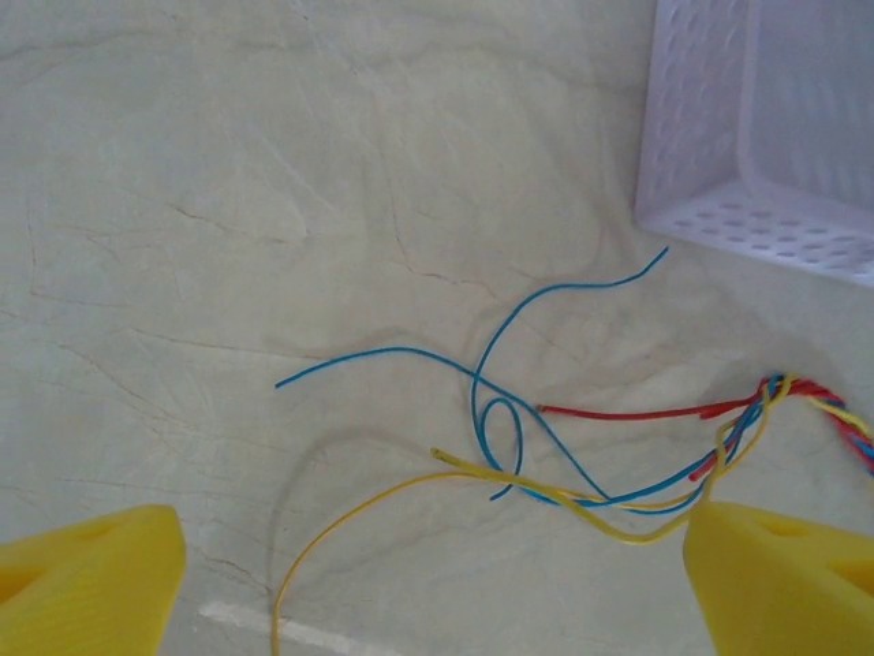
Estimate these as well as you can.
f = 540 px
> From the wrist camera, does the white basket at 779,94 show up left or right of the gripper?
right
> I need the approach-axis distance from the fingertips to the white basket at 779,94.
approximately 25.6 cm
